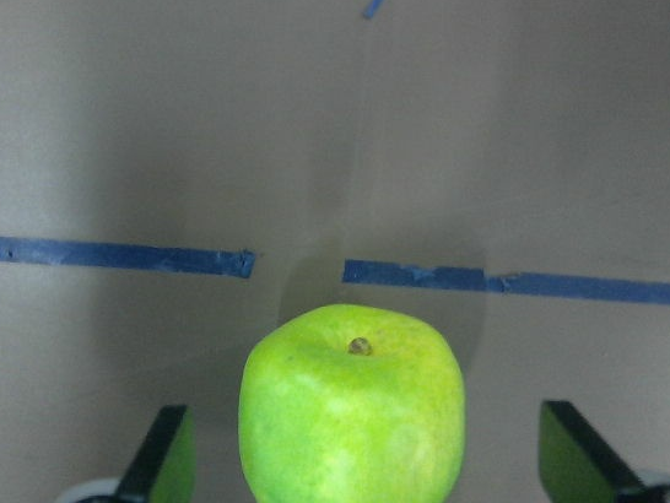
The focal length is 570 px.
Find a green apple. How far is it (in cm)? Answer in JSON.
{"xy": [351, 411], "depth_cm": 17.0}
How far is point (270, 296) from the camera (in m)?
0.231
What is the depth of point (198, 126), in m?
0.215
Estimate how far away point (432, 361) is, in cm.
18.9
